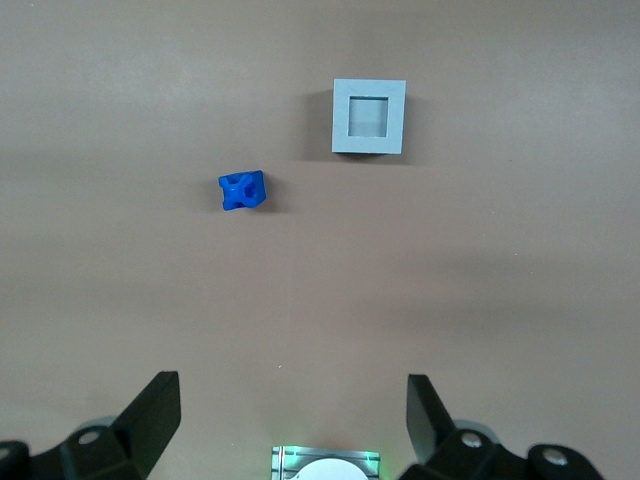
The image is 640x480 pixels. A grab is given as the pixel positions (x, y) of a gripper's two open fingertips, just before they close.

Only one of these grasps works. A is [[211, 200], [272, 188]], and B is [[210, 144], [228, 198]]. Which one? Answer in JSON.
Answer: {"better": "A", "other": "finger_hits_object"}

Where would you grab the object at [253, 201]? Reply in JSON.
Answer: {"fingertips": [[215, 197], [269, 183]]}

